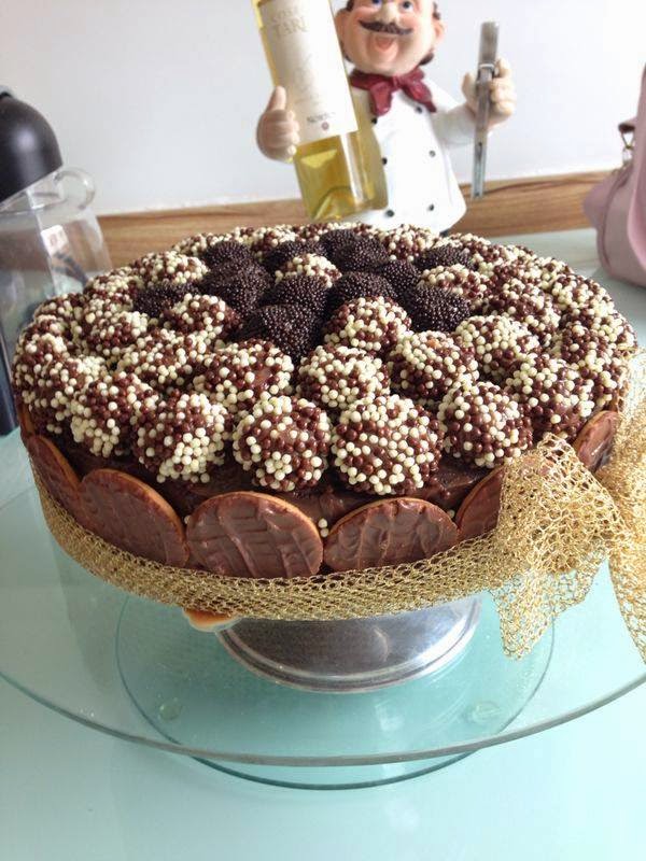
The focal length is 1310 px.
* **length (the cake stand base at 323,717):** 0.195 m.
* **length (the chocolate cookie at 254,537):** 0.057 m.
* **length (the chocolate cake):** 0.268 m.
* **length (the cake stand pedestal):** 0.120 m.
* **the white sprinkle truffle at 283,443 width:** 0.038 m.
